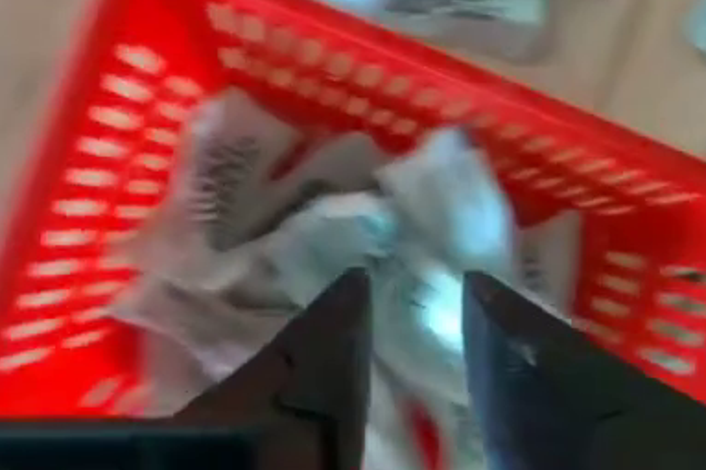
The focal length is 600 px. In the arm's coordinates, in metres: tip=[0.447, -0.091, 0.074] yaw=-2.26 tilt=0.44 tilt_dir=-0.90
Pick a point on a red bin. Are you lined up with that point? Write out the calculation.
Red bin: pixel (107, 139)
Spot straight below the gripper: (404, 292)
Gap right in the image ~ -0.064 m
Gap up in the image ~ 0.033 m
Image right, in the arm's axes = (cos(yaw), sin(yaw)) = (cos(-2.26), sin(-2.26)) = (-0.636, -0.772)
Image up, in the arm's axes = (-sin(yaw), cos(yaw)) = (0.772, -0.636)
Move = gap right * image right + gap up * image up = -0.064 * (-0.636, -0.772) + 0.033 * (0.772, -0.636) = (0.066, 0.028) m
New position = tip + move = (0.447, -0.091) + (0.066, 0.028) = (0.513, -0.063) m
Distance to move = sqrt(0.066**2 + 0.028**2) = 0.072 m
Lined up (within 0.02 m)? 0.072 >= 0.02, so no
